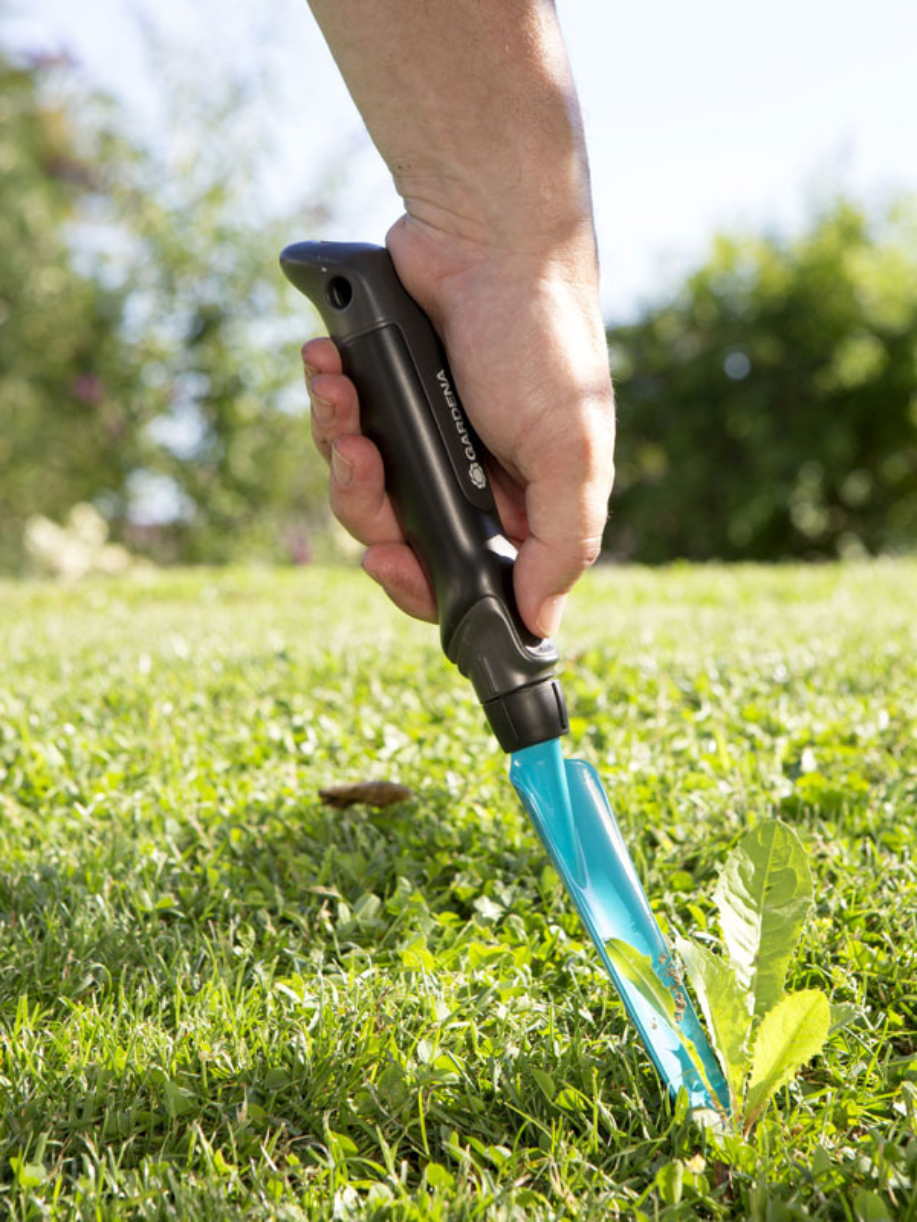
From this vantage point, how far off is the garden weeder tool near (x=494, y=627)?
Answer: 0.478 m
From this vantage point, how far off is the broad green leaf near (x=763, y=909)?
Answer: 0.433 m
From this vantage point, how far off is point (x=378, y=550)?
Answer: 0.533 m
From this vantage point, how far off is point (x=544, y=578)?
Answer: 0.478 m
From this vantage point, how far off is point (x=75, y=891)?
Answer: 0.522 m
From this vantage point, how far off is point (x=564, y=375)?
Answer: 0.464 m
